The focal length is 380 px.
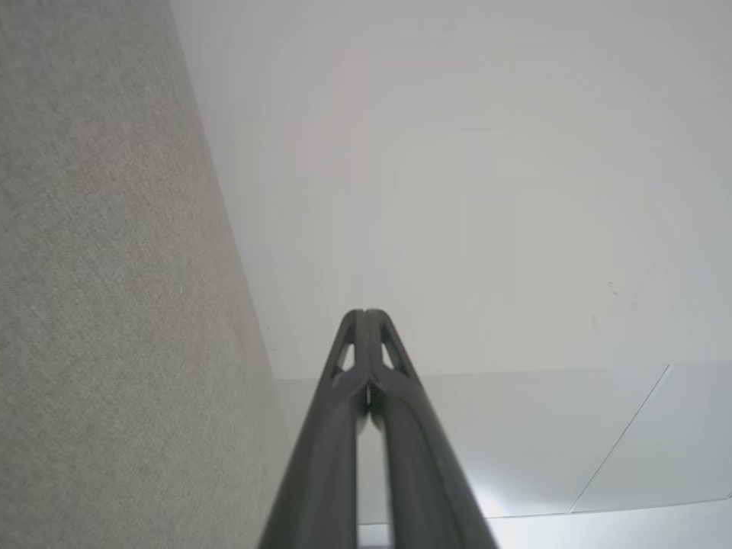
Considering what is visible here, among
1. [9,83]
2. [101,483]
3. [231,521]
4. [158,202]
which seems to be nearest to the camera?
[9,83]

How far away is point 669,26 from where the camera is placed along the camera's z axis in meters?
0.412

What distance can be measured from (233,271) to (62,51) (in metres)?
0.268

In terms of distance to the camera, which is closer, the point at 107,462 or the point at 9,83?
the point at 9,83

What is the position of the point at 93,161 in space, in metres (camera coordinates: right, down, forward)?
(-0.147, -0.061, 0.194)

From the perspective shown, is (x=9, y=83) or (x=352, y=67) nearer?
(x=9, y=83)

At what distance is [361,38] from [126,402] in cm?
43.7

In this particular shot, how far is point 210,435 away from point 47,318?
0.681 feet

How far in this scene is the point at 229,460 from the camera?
0.373 metres

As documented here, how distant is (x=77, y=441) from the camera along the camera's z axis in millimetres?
182

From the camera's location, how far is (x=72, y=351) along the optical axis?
0.178 m

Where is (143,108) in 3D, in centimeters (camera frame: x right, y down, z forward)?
(-15.1, -11.3, 24.5)

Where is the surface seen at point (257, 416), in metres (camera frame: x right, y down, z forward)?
(-0.140, 0.181, 0.480)

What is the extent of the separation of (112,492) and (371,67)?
0.471 metres

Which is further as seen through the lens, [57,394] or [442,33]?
[442,33]

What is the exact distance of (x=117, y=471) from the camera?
0.689 ft

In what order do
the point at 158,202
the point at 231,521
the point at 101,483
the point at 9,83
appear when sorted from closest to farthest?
1. the point at 9,83
2. the point at 101,483
3. the point at 158,202
4. the point at 231,521

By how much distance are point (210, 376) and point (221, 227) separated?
14.9 centimetres

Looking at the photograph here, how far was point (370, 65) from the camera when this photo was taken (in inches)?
17.52

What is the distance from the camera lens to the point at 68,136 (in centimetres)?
17.7

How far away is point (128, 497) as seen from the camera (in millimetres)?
220

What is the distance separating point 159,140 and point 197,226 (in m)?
0.078

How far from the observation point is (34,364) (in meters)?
0.158
